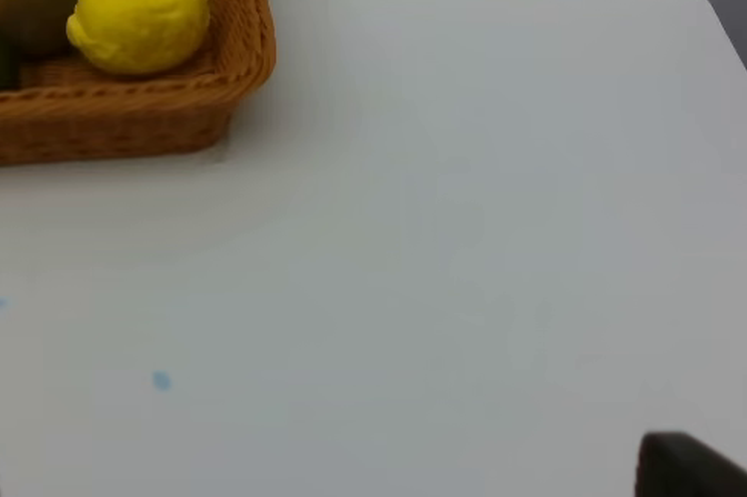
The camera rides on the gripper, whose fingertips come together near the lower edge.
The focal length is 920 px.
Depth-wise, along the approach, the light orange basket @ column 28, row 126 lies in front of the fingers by 393 mm.
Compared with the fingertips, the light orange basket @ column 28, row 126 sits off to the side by 143 mm to the left.
